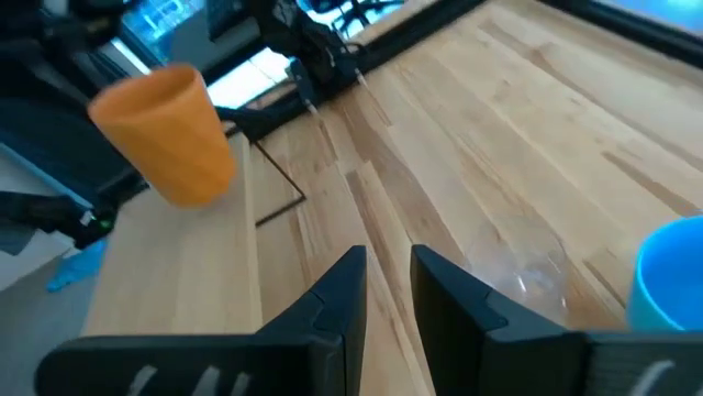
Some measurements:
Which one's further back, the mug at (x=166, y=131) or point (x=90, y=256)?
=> I'd go with point (x=90, y=256).
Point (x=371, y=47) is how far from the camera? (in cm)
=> 70.4 cm.
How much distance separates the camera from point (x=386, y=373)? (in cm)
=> The depth is 34.1 cm.
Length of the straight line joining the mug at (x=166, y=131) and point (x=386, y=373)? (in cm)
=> Somewhere around 28.7 cm.
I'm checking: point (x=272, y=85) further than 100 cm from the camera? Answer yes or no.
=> No
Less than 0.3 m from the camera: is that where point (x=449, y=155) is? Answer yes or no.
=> No
